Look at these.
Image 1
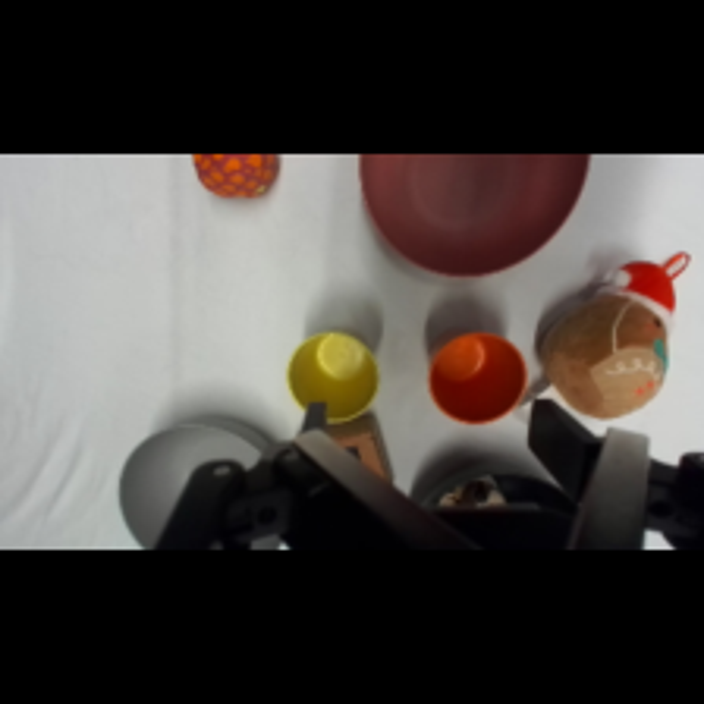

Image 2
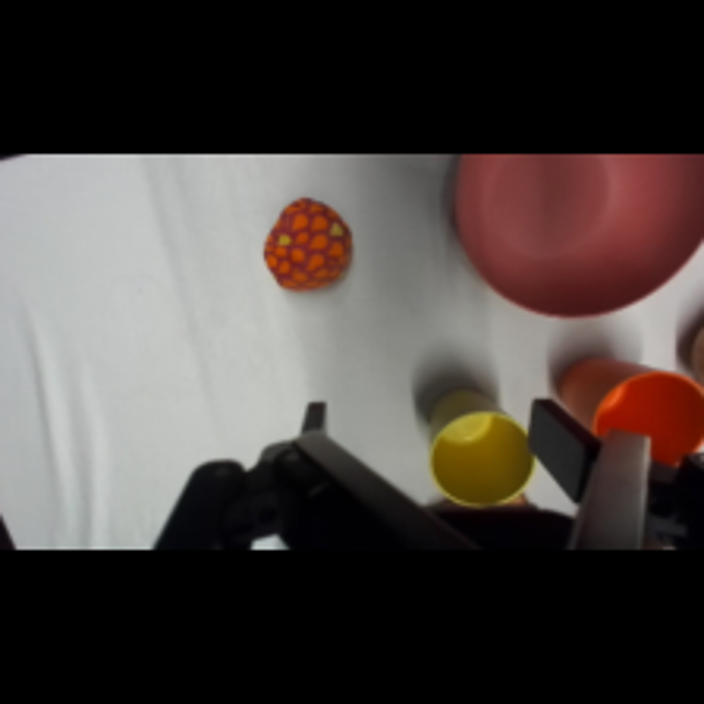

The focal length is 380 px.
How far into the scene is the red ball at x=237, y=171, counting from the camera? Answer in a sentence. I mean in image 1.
Judging by eye, the red ball at x=237, y=171 is 315 mm from the camera.
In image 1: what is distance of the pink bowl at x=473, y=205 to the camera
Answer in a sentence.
The pink bowl at x=473, y=205 has a depth from the camera of 354 mm.
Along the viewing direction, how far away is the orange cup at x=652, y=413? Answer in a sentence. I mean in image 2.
In camera coordinates, the orange cup at x=652, y=413 has a depth of 313 mm.
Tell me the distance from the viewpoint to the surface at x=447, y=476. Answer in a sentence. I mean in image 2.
The distance between the lens and the surface at x=447, y=476 is 314 mm.
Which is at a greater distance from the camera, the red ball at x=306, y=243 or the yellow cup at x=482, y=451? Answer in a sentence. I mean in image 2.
Between the red ball at x=306, y=243 and the yellow cup at x=482, y=451, the object deeper in the scene is the yellow cup.
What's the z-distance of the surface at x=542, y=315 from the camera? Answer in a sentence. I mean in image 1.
The estimated depth of the surface at x=542, y=315 from the camera is 374 mm.
